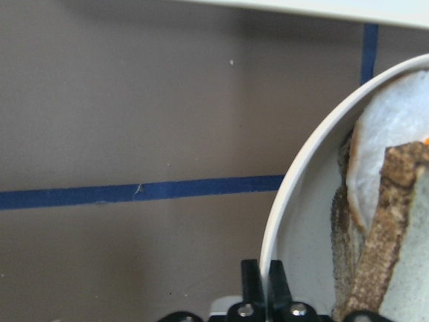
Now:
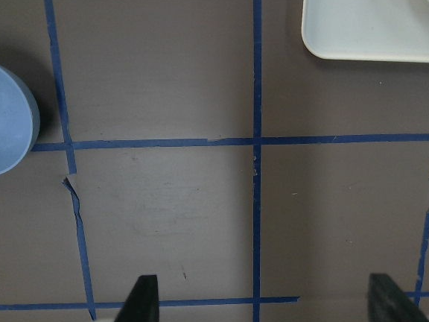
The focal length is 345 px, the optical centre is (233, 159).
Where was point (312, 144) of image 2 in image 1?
[84, 207]
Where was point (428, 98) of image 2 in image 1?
[332, 100]
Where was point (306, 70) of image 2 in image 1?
[45, 25]
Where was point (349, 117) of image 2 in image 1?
[168, 141]
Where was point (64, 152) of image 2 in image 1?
out of view
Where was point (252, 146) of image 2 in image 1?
out of view
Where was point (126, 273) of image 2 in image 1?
out of view
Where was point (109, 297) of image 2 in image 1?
out of view
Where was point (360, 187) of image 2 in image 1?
[208, 292]
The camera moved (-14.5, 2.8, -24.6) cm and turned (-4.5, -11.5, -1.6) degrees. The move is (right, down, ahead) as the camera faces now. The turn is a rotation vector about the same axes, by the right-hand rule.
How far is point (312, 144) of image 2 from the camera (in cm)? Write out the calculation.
Match in image 1: (84, 207)
Lens distortion: small
Corrected for the turn = (84, 207) rotated by (4.5, 11.5, 1.6) degrees = (161, 174)
Shift in x = 161 - 312 = -151 px
Pixels from centre = 161 - 233 = -72 px
Depth = (focal length × move right - pixels from centre × move ahead) / shift = (345 × (-14.5) - (-72) × (-24.6)) / (-151) = (-5002.5 - 1771.2) / (-151) = -6773.7 / (-151) = 44.9 cm
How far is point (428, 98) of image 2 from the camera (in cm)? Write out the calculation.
Match in image 1: (332, 100)
Lens distortion: small
Corrected for the turn = (332, 100) rotated by (4.5, 11.5, 1.6) degrees = (418, 69)
Shift in y = 69 - 98 = -29 px
Pixels from centre = 69 - 159 = -90 px
Depth = (focal length × move down - pixels from centre × move ahead) / shift = (345 × 2.8 - (-90) × (-24.6)) / (-29) = (966 - 2214) / (-29) = -1248 / (-29) = 43.0 cm
